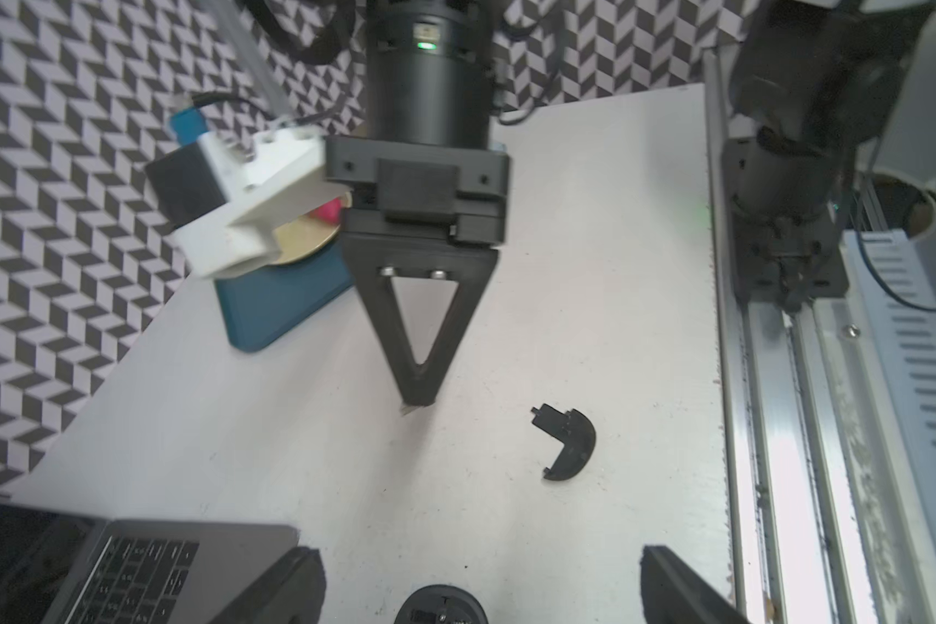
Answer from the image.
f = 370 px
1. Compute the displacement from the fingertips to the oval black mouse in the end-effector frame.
0.4 cm left, 15.5 cm down and 6.4 cm forward in the hand's frame.
